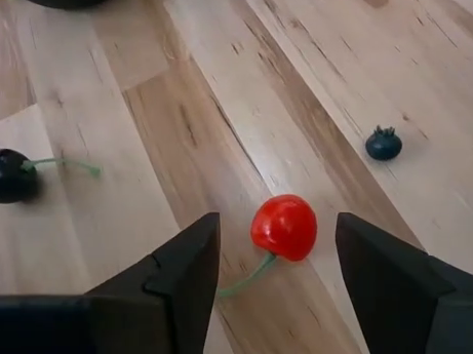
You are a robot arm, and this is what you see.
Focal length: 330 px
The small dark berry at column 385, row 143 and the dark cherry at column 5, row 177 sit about 17 cm from each other.
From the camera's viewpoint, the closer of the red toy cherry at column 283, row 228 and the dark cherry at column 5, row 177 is the red toy cherry.
